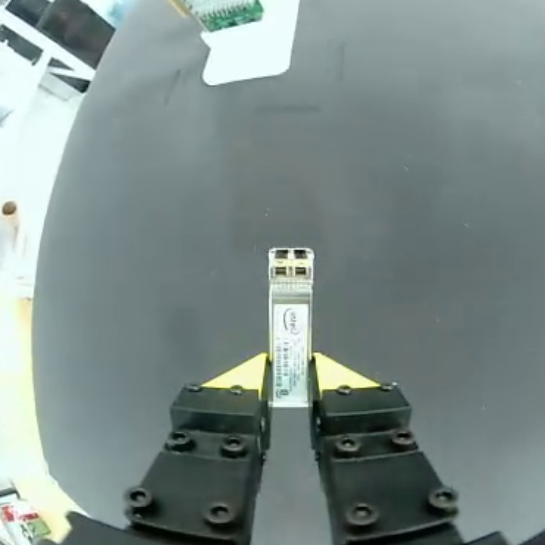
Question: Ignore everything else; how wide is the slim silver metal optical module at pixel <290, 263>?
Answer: To grasp the slim silver metal optical module at pixel <290, 263>, the gripper must open about 16 mm.

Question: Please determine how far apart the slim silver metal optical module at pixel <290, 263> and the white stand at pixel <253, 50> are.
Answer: distance from the slim silver metal optical module at pixel <290, 263> to the white stand at pixel <253, 50> is roughly 217 mm

